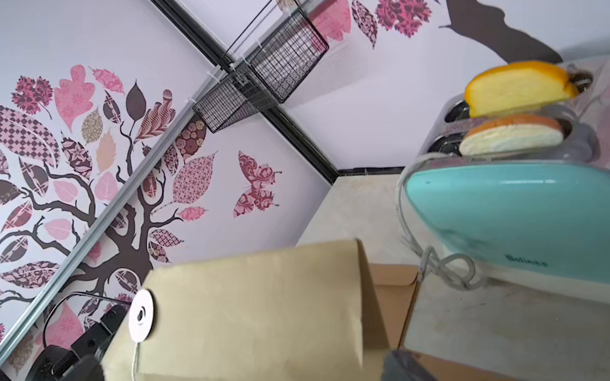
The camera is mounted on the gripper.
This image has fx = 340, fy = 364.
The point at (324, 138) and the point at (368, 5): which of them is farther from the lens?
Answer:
The point at (324, 138) sits farther back.
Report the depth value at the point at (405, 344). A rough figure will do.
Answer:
Roughly 571 millimeters.
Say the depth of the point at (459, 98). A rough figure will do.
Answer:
515 millimeters, roughly.
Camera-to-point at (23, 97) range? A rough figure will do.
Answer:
Close to 672 millimeters.
